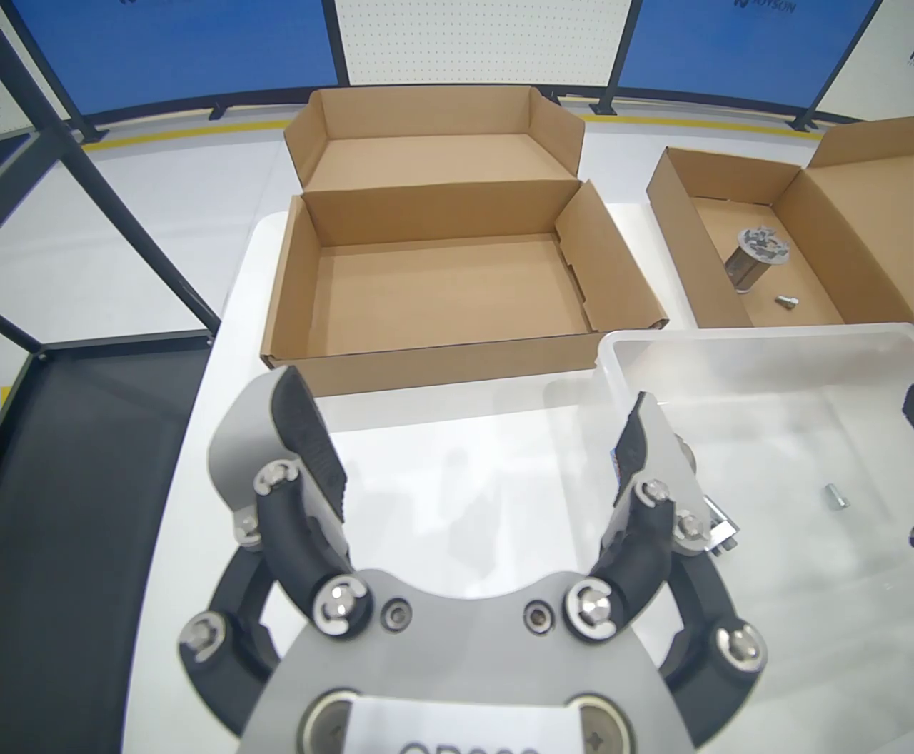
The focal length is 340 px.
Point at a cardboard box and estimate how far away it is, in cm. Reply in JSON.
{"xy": [445, 247], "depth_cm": 41.1}
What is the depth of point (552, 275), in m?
0.393
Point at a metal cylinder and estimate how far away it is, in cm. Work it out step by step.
Position in the image: (757, 252)
Edge pixels: (737, 236), (765, 271)
Size in the image = √((765 - 737)² + (271 - 236)²) = 45 px
Physical size ≈ 4.8 cm
Distance = focal length · physical size / size in the image = 340 · 4.8 / 45 = 36.3 cm
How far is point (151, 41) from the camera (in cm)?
121.0
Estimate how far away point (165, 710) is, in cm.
20.2
